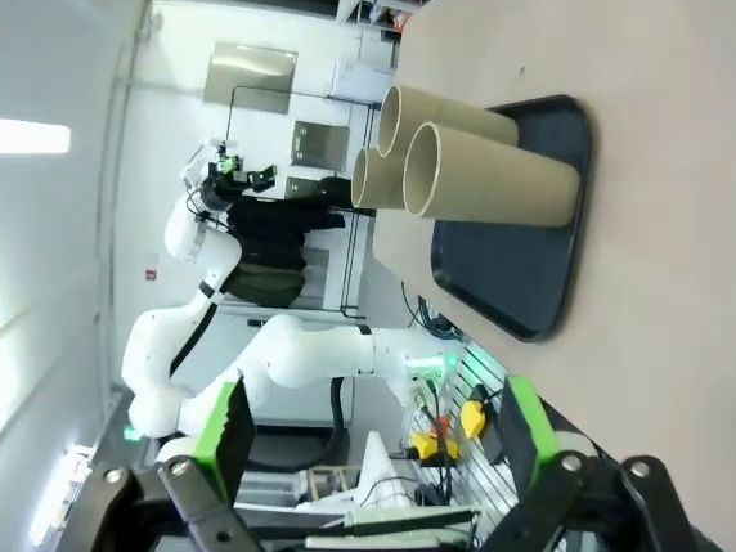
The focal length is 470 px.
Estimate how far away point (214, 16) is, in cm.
380.7
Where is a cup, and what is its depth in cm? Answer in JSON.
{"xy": [461, 178], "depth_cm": 37.5}
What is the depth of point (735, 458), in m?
0.214
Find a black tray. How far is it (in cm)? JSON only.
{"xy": [510, 272], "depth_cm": 53.4}
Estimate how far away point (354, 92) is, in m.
4.047
